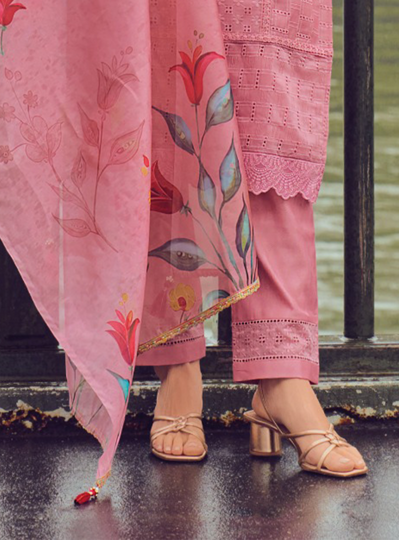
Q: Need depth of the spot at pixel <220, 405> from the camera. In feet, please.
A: 7.7 ft
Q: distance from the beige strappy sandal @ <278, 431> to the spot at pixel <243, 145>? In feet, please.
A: 1.5 ft
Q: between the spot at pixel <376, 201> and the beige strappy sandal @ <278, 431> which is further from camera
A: The spot at pixel <376, 201>
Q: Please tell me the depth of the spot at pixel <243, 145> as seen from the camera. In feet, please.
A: 6.7 ft
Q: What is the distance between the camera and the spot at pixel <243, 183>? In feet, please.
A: 6.5 ft
